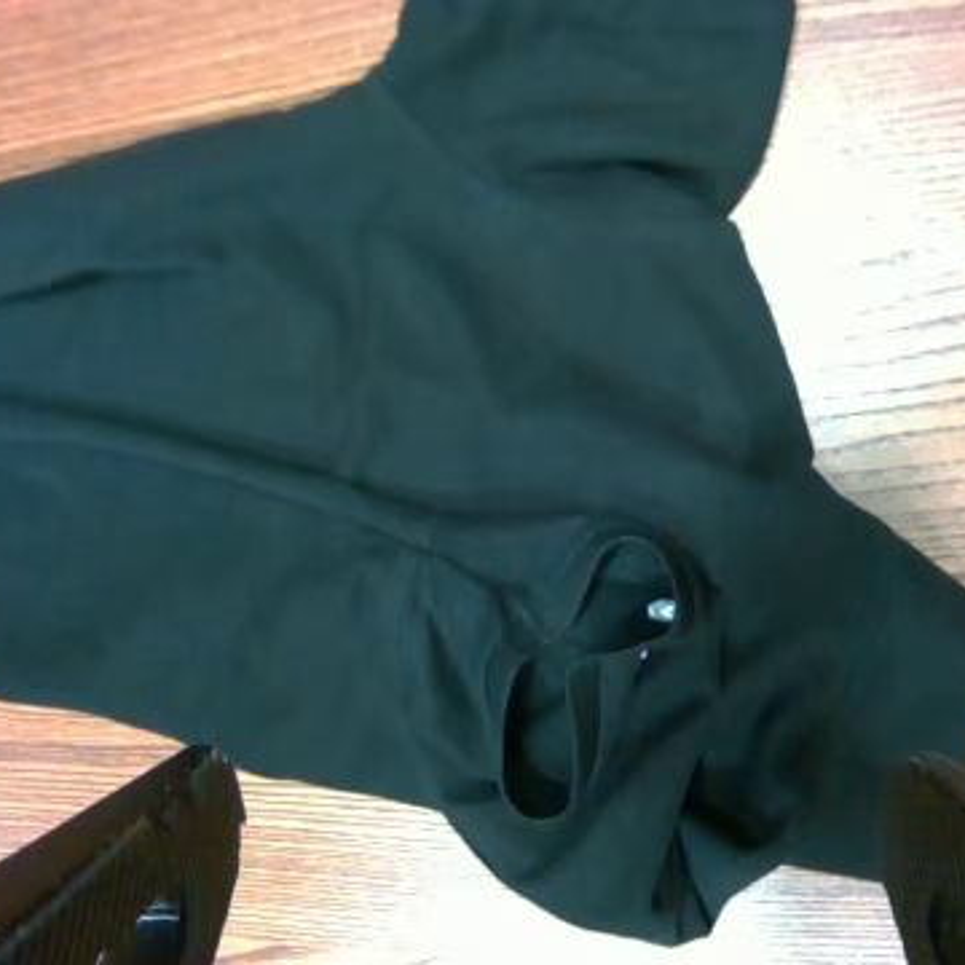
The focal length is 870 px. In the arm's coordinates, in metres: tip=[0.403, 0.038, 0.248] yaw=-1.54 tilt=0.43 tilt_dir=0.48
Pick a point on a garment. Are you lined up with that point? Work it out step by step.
Garment: pixel (247, 430)
Where the gripper would land: (684, 545)
Error right in the picture ≈ -0.194 m
Error up in the picture ≈ 0.043 m
Picture right, in the arm's axes = (cos(yaw), sin(yaw)) = (cos(-1.54), sin(-1.54)) = (0.031, -1.000)
Picture up, in the arm's axes = (-sin(yaw), cos(yaw)) = (1.000, 0.031)
Move = error right · picture right + error up · picture up = -0.194 · (0.031, -1.000) + 0.043 · (1.000, 0.031) = (0.037, 0.195) m
Goal = tip + move = (0.403, 0.038) + (0.037, 0.195) = (0.440, 0.233) m
Length of the move = √(0.037² + 0.195²) = 0.198 m
Lined up (within 0.02 m)? 0.198 ≥ 0.02, so no
